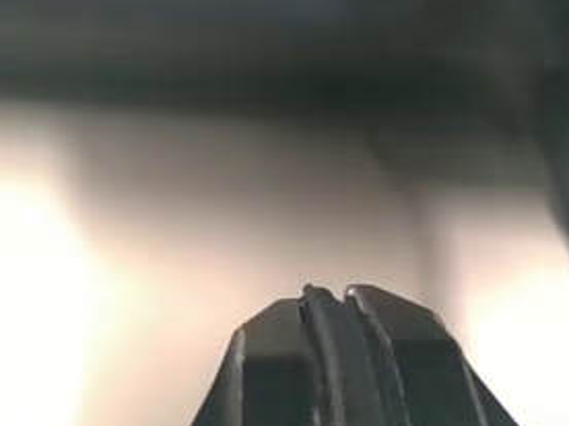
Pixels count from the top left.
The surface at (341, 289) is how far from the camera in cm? ~10.9 cm.
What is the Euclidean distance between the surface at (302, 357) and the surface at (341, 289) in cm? ~3.6 cm.
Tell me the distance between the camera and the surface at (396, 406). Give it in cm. ~6.8 cm.
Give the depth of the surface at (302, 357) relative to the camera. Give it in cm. ~7.3 cm.
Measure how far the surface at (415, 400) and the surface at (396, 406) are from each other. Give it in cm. ~0.2 cm.
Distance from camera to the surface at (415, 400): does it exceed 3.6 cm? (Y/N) Y.
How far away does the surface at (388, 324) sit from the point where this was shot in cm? ~7.8 cm.
